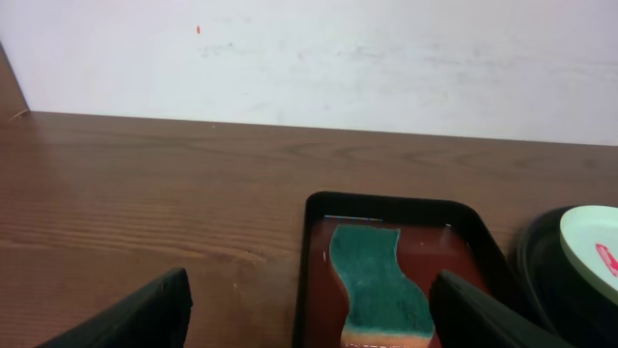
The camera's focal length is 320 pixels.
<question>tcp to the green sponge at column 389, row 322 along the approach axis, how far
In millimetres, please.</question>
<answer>91 millimetres</answer>
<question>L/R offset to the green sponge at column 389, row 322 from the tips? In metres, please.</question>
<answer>right: 0.059 metres</answer>
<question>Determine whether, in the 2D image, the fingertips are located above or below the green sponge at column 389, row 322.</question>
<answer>above</answer>
